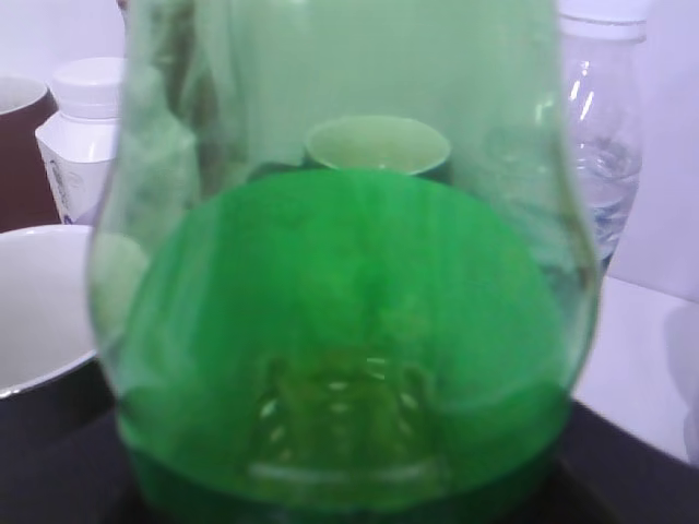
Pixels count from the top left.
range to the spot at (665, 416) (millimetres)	214
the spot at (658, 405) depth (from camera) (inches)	8.6
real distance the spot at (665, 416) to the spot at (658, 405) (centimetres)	0.5
